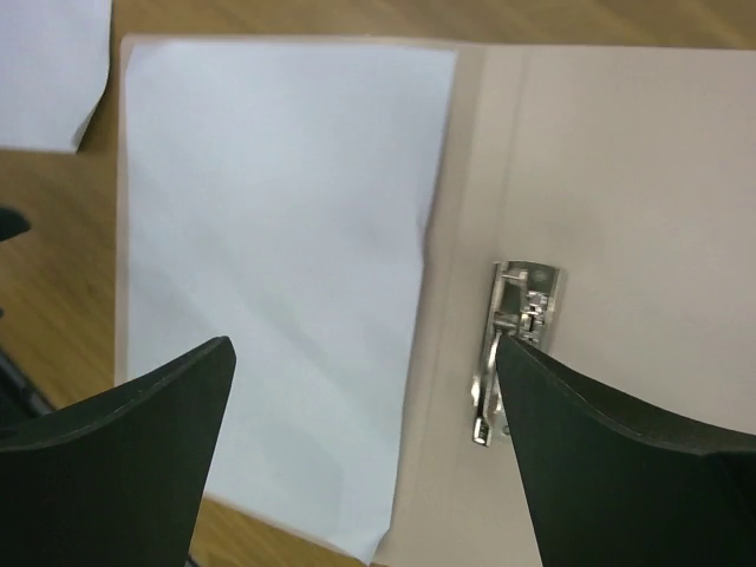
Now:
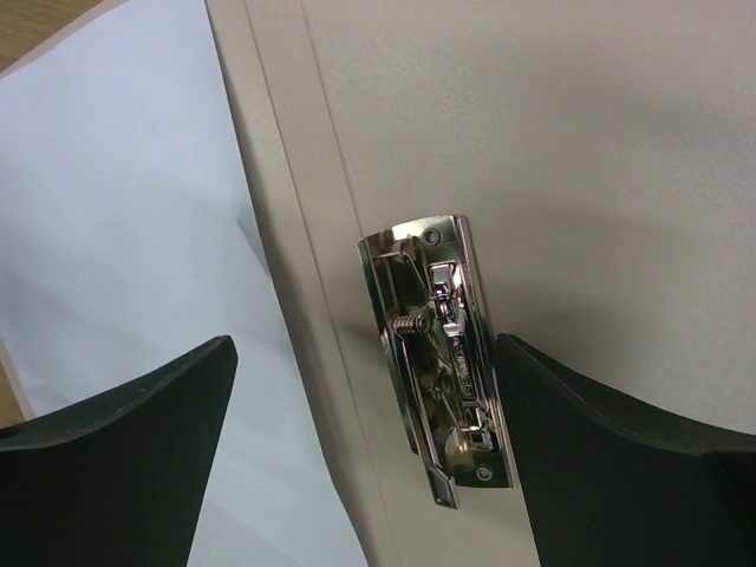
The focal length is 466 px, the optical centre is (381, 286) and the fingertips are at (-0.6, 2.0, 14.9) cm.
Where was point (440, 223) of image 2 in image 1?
[547, 270]
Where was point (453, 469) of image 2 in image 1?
[492, 421]
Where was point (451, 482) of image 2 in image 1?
[490, 429]
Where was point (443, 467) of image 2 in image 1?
[488, 418]
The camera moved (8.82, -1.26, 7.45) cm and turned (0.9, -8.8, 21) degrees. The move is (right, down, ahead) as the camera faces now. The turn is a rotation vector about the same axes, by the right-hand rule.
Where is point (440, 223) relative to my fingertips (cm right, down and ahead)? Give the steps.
In image 1: (547, 270)
Lens distortion: small
Without the rotation = (547, 270) rotated by (-0.9, 8.8, -21) degrees = (614, 200)
Disparity in x = 614 - 440 = 174 px
Pixels from centre = 614 - 381 = 233 px
Depth = (focal length * move right - pixels from centre * move ahead) / disparity = (466 * 8.82 - 233 * 7.45) / 174 = (4110.12 - 1735.85) / 174 = 2374.27 / 174 = 13.6 cm
Right of the camera = (x - centre x) * depth / focal length = (440 - 381) * 13.6 / 466 = 1.7 cm
Down from the camera = (y - centre y) * depth / focal length = (223 - 286) * 13.6 / 466 = -1.8 cm
From the fingertips = (right, down, depth) - fingertips = (1.7, -1.8, 13.6) - (-0.6, 2.0, 14.9) = (2.3, -3.8, -1.3) cm
If I closed now, would that point be between the fingertips? no
